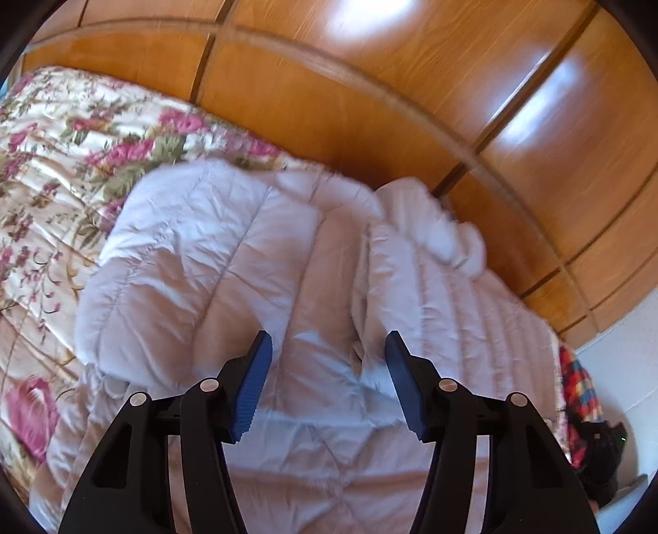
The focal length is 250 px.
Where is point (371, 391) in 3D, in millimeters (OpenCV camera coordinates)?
(22, 63, 126)

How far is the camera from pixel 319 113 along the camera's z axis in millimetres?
286

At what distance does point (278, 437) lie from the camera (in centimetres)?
10.7

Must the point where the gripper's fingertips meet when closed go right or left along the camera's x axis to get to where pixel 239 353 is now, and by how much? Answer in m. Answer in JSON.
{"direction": "left", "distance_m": 0.043}

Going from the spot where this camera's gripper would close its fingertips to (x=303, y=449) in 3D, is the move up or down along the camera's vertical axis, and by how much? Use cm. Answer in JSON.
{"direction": "down", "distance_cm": 5.4}

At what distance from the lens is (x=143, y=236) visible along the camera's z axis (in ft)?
0.38

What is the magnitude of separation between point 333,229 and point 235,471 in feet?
0.55

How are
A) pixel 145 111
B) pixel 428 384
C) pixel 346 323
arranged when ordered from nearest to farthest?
pixel 428 384
pixel 346 323
pixel 145 111

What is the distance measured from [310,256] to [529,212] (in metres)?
0.42

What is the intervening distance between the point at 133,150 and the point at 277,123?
0.633ft

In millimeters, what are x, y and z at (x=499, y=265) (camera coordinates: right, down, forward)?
(349, -19, 439)

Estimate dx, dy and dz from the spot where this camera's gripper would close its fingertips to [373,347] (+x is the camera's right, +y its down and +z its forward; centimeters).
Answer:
(2.2, 0.2, -0.6)

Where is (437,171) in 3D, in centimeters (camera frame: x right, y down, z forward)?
(15.6, -15.1, 32.5)

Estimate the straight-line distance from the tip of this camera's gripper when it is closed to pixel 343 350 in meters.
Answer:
0.01

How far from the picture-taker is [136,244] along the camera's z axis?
0.362 feet

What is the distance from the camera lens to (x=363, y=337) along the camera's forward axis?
0.13 m

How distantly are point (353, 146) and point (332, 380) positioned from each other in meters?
0.30

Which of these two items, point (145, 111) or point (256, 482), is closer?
point (256, 482)

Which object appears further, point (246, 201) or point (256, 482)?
point (246, 201)

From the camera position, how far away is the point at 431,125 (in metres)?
0.28

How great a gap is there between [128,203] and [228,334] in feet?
0.37

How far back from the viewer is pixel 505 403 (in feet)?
0.20

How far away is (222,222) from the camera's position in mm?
143

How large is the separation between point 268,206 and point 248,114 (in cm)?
22.5

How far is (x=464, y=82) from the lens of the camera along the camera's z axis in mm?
221

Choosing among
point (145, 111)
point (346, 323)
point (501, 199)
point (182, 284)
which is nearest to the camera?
point (182, 284)

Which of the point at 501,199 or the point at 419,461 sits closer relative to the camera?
the point at 419,461
